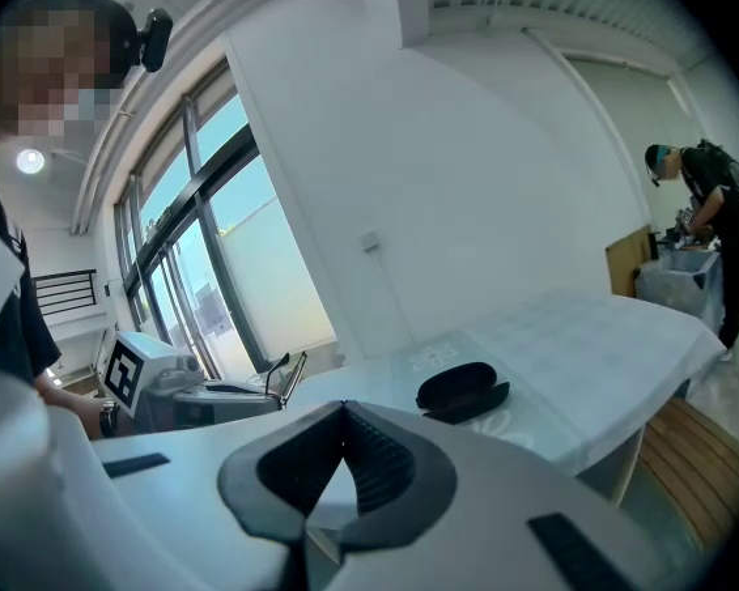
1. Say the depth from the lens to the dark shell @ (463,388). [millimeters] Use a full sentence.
The distance from the camera to the dark shell @ (463,388) is 369 mm.
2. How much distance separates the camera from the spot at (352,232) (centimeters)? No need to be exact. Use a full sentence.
Looking through the camera, the spot at (352,232) is about 99 cm away.
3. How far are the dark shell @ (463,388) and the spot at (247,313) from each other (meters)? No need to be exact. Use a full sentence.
The spot at (247,313) lies at a distance from the dark shell @ (463,388) of about 1.70 m.
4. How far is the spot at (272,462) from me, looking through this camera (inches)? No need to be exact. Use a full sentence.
Relative to the camera, the spot at (272,462) sits at a depth of 2 in.
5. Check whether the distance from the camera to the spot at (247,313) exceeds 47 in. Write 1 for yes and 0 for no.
1
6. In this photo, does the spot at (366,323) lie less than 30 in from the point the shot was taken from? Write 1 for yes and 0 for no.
0
